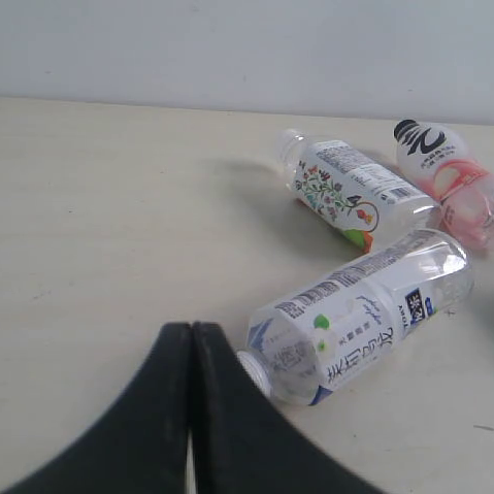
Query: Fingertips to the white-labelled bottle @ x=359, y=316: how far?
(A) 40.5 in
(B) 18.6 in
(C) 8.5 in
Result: C
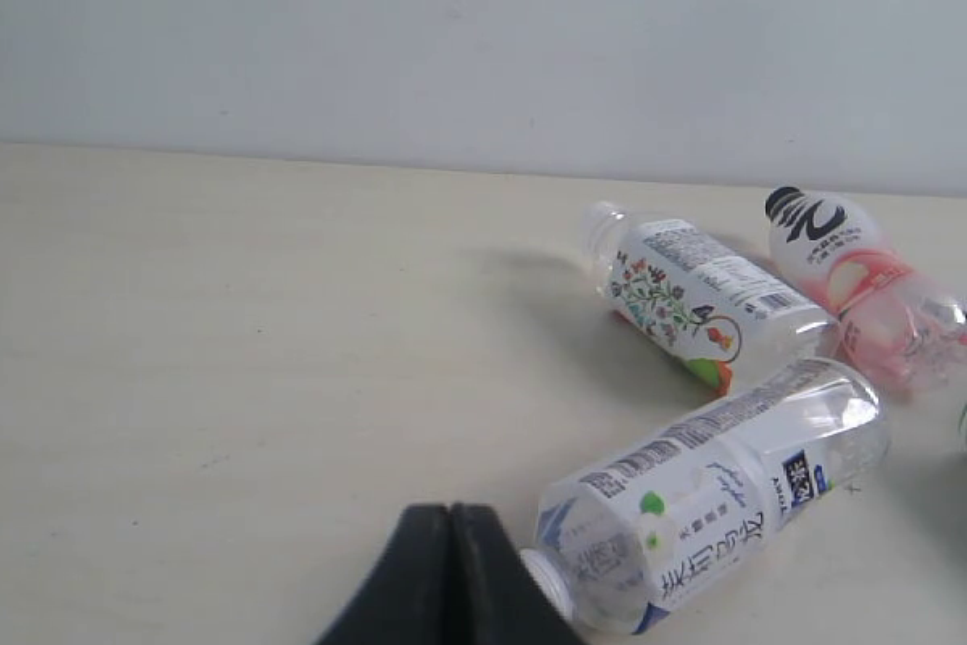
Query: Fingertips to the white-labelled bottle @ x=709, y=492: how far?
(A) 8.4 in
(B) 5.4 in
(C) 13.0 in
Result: A
